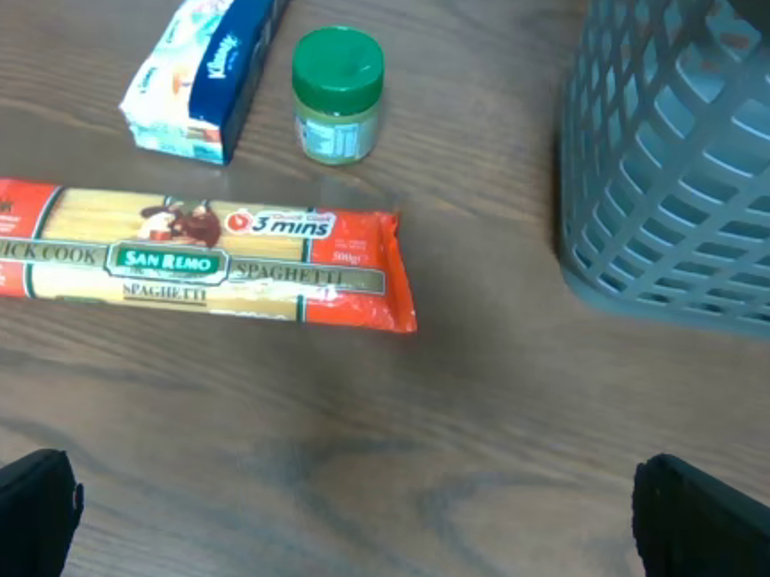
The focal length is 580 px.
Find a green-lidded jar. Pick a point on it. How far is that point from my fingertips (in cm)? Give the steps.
Where the fingertips would meet: at (348, 484), depth ≈ 9.5 cm
Green-lidded jar: at (339, 57), depth ≈ 40.2 cm
Ahead = object depth − fingertip depth = 40.2 − 9.5 = 30.7 cm
Right of the fingertips ≈ -1.0 cm
Down from the fingertips ≈ -18.8 cm
Distance = √(ahead² + right² + down²) = √(30.7² + (-1.0)² + (-18.8)²) = 36.0 cm
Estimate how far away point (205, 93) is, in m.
0.42
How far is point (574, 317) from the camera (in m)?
0.41
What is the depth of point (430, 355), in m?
0.39
